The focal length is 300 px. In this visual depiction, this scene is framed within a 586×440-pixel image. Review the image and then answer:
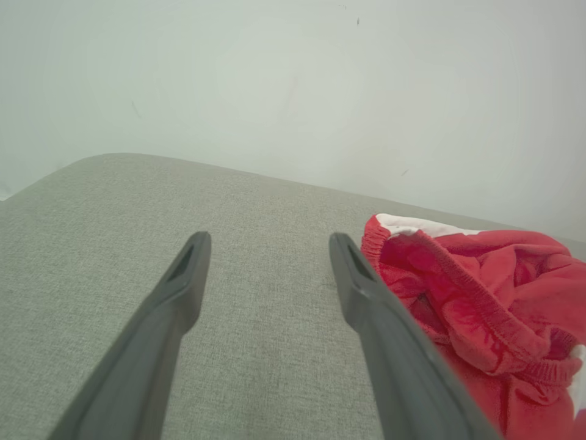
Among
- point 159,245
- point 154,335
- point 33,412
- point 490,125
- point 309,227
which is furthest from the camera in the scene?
point 490,125

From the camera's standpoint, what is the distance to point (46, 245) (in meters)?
0.241

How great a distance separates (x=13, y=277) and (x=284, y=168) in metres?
0.526

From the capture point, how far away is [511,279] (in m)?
0.257

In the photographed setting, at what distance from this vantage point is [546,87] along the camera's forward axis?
594 millimetres

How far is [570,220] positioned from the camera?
0.724 metres

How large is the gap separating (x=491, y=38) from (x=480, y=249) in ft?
1.550

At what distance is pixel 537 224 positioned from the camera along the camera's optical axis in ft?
2.386

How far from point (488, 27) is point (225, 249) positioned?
0.609 m

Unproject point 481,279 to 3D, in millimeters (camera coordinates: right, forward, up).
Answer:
(155, 254, -49)

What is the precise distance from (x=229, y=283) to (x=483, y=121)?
24.60 inches

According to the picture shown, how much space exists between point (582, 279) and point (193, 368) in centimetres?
31.9

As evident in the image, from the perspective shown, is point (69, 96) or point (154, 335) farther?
point (69, 96)

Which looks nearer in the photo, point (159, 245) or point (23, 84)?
point (159, 245)

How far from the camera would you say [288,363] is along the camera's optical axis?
0.658ft

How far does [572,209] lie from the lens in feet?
2.331

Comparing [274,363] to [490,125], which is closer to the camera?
[274,363]

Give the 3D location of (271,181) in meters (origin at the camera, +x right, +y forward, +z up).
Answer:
(-0.033, 0.445, 0.058)

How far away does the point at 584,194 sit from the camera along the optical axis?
2.275 ft

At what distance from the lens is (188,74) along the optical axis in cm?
57.2

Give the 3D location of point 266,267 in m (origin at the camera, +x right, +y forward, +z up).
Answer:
(-0.025, 0.270, -0.044)

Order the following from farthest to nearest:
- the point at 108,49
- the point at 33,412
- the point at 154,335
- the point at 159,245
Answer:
the point at 108,49 → the point at 159,245 → the point at 33,412 → the point at 154,335

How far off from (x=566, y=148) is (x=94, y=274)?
865 millimetres
